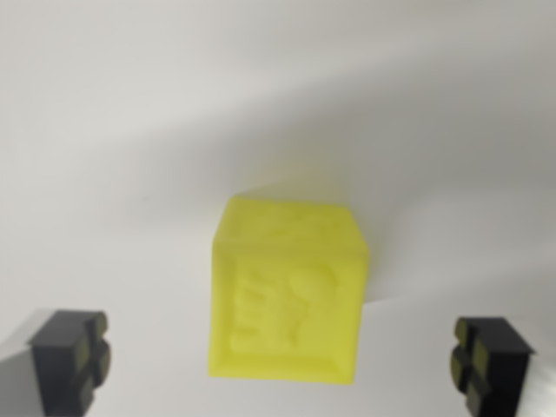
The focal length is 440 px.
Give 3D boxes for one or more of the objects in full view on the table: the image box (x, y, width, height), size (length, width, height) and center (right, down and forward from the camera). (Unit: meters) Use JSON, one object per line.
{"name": "yellow cube block", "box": [209, 197, 159, 187], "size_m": [0.057, 0.053, 0.056], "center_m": [0.004, 0.030, 0.179]}

